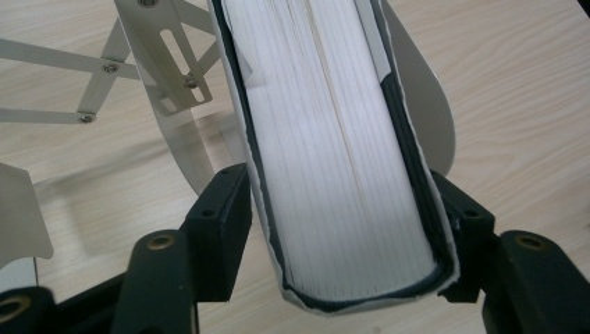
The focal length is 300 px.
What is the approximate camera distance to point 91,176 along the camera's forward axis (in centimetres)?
26.3

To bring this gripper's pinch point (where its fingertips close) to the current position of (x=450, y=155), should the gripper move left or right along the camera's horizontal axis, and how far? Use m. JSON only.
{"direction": "right", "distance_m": 0.062}

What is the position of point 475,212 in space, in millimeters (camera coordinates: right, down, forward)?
(45, 11, 74)

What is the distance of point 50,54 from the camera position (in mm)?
149

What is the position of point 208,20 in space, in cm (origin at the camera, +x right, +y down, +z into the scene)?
(-5.1, -8.8, 18.0)

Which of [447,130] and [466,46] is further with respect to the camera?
[466,46]

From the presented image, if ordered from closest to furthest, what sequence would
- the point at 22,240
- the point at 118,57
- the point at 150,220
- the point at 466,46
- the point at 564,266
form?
1. the point at 564,266
2. the point at 118,57
3. the point at 22,240
4. the point at 150,220
5. the point at 466,46

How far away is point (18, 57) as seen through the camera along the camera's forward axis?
0.466ft

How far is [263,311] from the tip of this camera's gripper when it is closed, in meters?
0.182

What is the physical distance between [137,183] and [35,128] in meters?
0.105

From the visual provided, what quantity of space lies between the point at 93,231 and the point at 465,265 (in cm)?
27.7

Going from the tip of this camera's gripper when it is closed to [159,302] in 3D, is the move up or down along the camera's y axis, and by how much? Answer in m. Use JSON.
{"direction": "down", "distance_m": 0.017}

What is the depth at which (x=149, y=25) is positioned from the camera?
0.160 m

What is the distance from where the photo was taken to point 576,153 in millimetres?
317

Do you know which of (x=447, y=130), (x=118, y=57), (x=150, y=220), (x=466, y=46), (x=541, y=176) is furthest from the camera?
(x=466, y=46)

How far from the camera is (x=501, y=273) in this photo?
0.065 metres

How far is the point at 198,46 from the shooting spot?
30.3 cm

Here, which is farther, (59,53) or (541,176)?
(541,176)

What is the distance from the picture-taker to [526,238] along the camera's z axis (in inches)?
2.68

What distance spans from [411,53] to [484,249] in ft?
0.321

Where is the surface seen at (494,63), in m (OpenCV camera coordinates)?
(0.226, -0.116, 0.335)

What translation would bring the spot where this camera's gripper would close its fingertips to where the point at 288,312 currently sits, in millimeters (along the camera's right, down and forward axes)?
(-15, 116, 140)

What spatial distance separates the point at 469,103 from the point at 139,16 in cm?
31.4

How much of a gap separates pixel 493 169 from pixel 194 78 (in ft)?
0.971

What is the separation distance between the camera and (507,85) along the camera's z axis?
12.97 inches

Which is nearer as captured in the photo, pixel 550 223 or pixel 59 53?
pixel 59 53

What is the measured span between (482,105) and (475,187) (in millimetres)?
92
